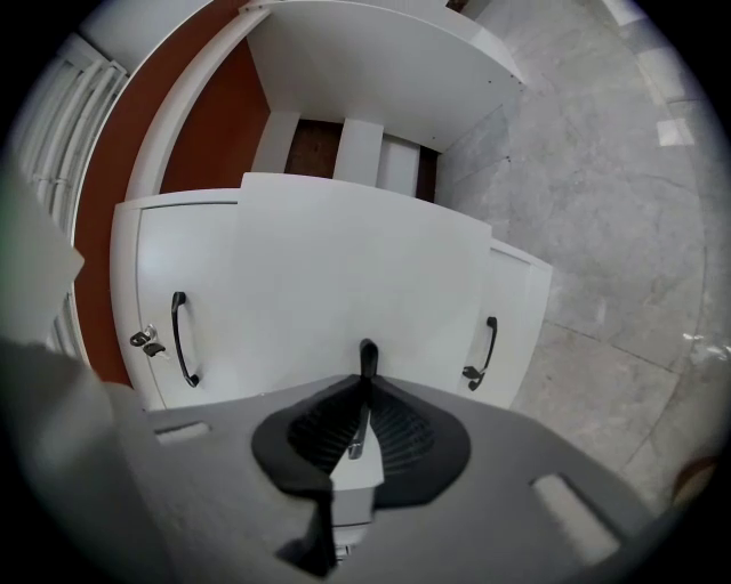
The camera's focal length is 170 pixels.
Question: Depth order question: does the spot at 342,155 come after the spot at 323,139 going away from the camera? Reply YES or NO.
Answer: NO

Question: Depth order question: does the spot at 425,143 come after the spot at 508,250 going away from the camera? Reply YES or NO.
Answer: YES

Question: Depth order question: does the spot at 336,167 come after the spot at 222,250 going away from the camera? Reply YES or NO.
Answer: YES

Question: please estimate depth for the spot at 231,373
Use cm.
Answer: 15.3 cm

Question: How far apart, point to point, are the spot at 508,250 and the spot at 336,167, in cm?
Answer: 58.2 cm

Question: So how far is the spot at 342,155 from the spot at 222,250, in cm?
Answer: 59.0 cm

